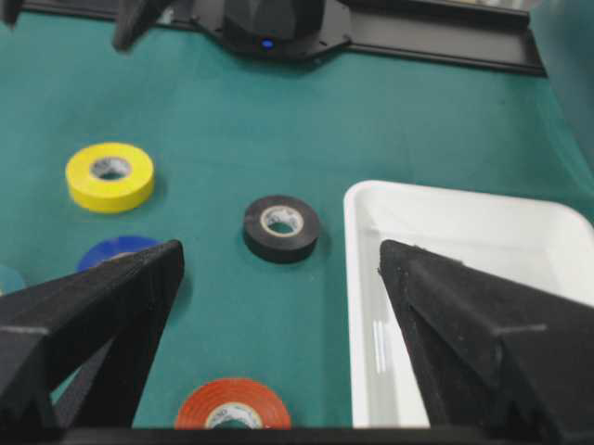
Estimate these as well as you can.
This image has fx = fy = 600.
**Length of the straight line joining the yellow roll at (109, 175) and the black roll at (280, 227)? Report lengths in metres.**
0.158 metres

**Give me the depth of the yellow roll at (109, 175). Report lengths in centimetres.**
52.9 centimetres

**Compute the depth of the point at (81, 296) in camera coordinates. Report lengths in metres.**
0.106 metres

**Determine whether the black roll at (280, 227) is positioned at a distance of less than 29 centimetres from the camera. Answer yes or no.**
no

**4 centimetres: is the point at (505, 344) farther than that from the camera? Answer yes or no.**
yes

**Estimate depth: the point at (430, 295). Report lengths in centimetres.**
11.7 centimetres

